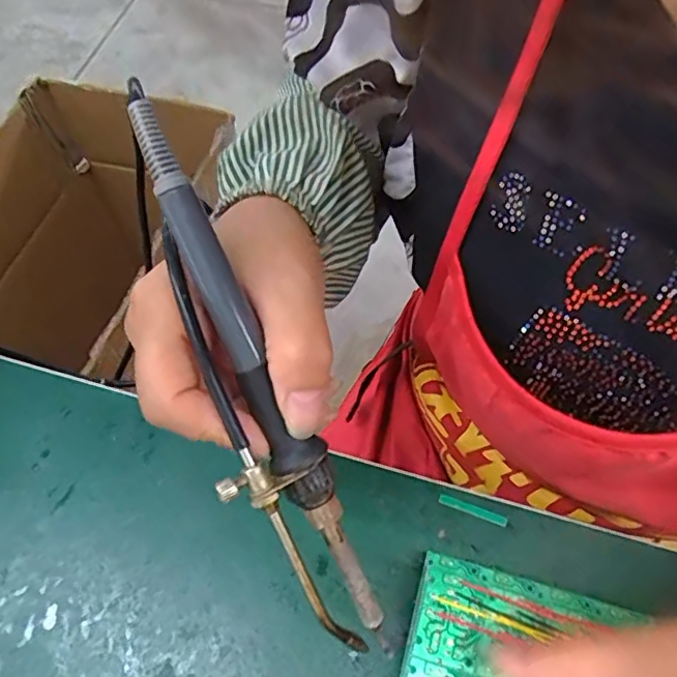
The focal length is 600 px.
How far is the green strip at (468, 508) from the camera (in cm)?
31.0
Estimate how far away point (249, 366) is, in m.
0.198
